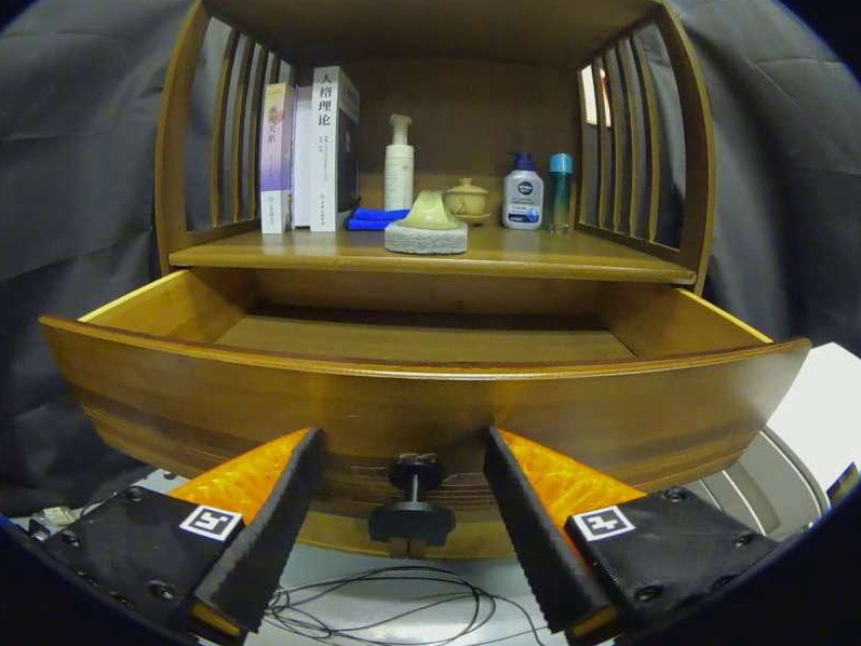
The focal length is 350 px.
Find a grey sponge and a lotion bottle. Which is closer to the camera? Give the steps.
Grey sponge: pixel (405, 240), depth ~ 29.2 cm
Lotion bottle: pixel (400, 150), depth ~ 47.7 cm
Compare the depths: 29.2 < 47.7
Answer: grey sponge
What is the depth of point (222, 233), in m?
0.39
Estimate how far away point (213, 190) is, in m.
0.37
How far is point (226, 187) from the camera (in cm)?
41.0
